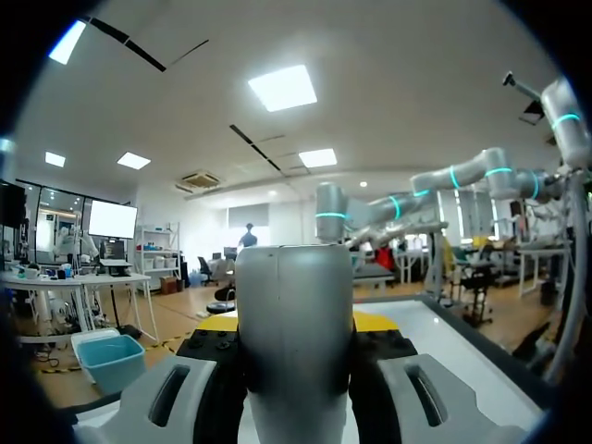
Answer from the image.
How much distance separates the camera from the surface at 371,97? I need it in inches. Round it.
around 71 inches
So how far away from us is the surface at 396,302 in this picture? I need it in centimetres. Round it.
around 70 centimetres
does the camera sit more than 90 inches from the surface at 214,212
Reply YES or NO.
YES
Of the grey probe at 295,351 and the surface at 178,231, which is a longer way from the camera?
the surface at 178,231
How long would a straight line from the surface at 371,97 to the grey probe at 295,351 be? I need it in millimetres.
around 2491 millimetres
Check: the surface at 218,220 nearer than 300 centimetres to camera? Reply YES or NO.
NO
